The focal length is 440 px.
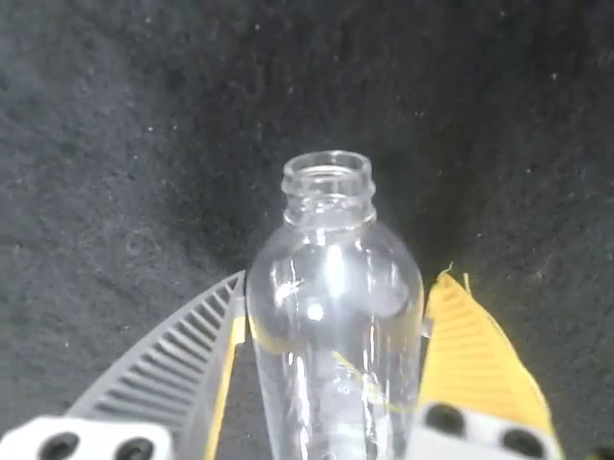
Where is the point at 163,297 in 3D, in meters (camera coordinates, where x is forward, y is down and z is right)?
(0.127, 0.021, -0.038)

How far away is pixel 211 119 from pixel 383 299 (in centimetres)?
6.0

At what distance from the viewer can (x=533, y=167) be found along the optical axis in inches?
4.52

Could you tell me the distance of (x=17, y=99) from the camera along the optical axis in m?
0.10

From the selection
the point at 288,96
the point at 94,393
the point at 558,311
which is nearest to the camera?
the point at 94,393

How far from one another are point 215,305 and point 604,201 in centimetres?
10.9

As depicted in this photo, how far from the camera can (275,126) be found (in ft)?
0.35

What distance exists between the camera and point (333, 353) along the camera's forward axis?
0.344 ft

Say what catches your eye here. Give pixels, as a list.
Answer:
- clear uncapped bottle (331, 316)

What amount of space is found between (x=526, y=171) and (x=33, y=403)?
0.545 feet

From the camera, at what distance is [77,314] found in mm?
128

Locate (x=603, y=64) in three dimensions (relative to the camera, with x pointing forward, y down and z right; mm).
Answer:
(104, -38, 74)

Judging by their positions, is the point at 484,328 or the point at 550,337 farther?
the point at 550,337

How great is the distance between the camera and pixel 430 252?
125 mm

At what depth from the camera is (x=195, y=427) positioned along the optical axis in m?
0.08

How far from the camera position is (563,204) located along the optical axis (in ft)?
0.39

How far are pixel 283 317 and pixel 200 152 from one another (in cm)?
4.6

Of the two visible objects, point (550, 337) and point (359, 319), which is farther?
point (550, 337)
